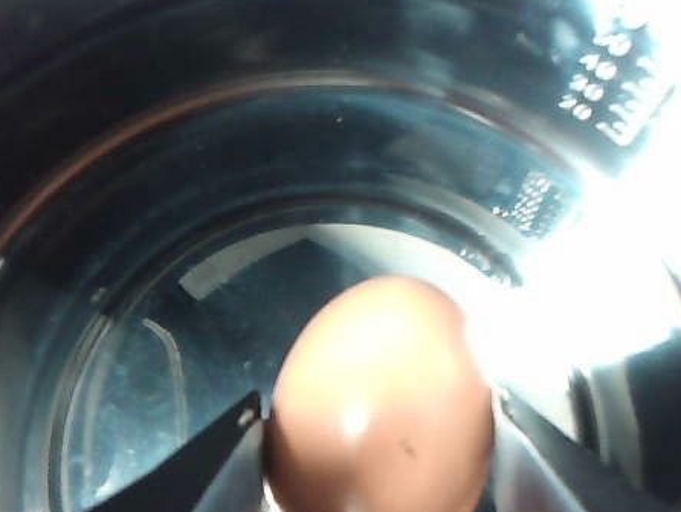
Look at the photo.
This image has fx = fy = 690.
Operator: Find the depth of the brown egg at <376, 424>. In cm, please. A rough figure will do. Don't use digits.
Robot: eleven centimetres
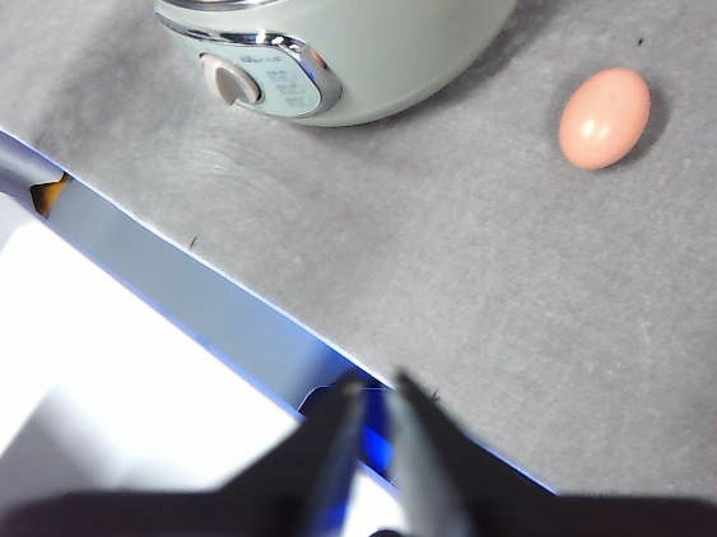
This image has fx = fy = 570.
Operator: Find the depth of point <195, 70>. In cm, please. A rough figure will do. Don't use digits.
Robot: forty-eight centimetres
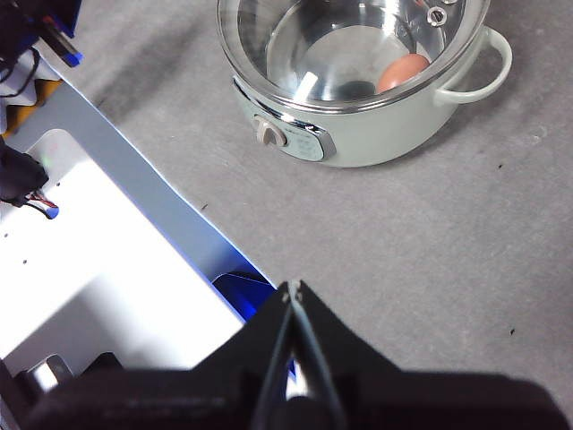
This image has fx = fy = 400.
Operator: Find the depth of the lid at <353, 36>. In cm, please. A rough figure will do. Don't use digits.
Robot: forty-six centimetres
